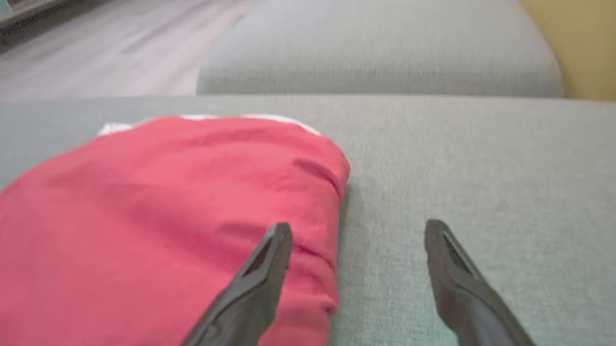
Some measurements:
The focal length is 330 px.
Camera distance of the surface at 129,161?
16.6 centimeters.
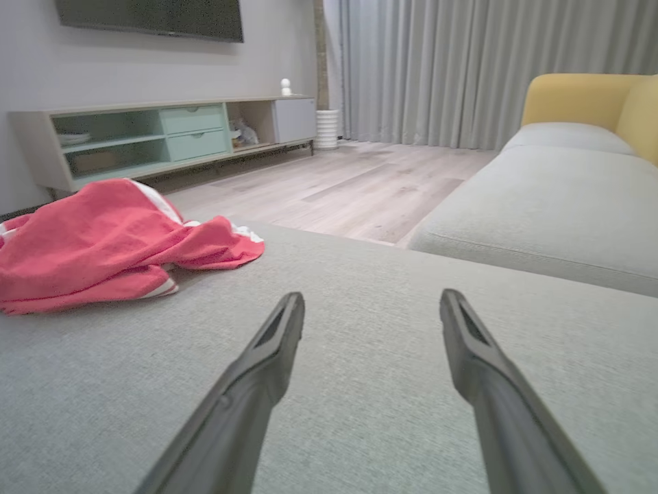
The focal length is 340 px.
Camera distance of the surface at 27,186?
187.5 centimeters.
